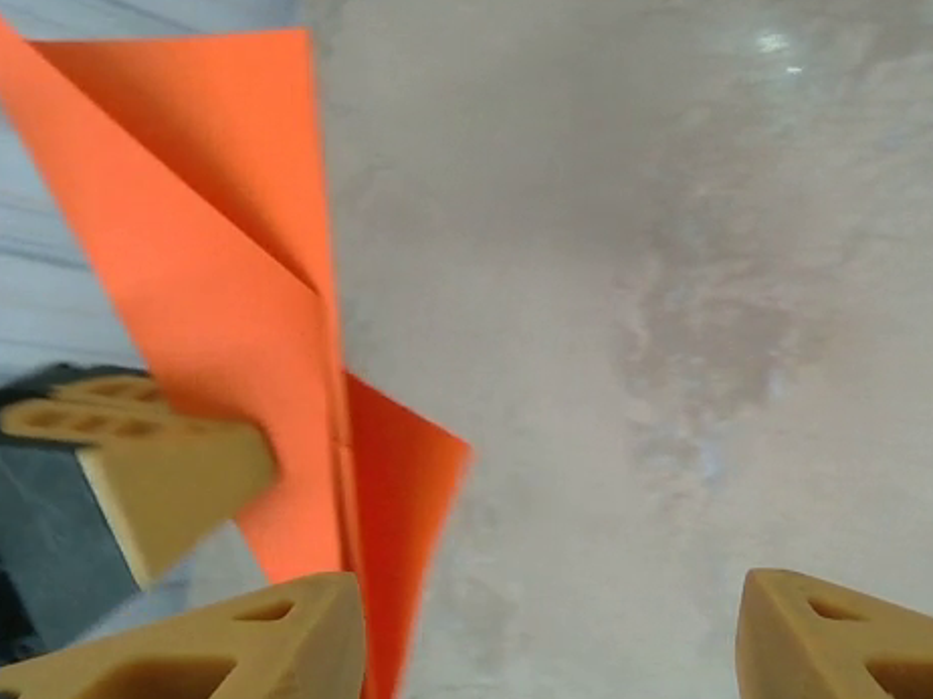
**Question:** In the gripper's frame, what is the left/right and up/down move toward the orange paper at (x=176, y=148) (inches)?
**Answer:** Left: 3.4in / up: 1.0in

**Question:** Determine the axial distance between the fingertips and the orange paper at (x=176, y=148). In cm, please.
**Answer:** Approximately 11.1cm

